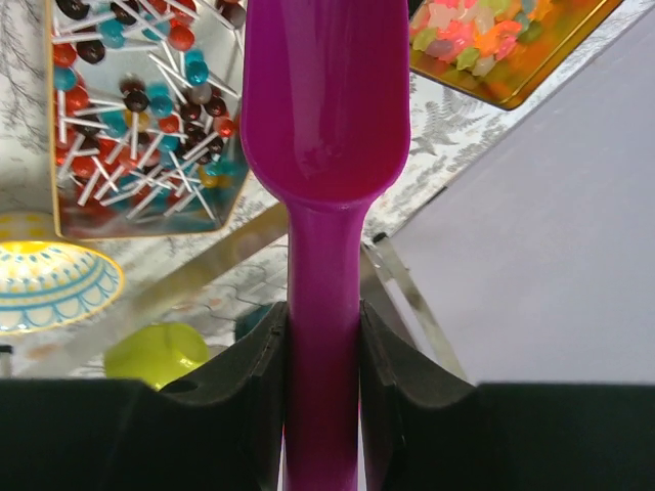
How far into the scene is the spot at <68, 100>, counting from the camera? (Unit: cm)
21.8
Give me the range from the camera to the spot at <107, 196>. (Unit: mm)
278
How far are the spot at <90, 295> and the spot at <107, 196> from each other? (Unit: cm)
10.1
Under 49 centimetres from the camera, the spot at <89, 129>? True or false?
True
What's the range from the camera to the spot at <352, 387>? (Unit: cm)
11.1
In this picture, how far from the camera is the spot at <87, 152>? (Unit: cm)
24.4
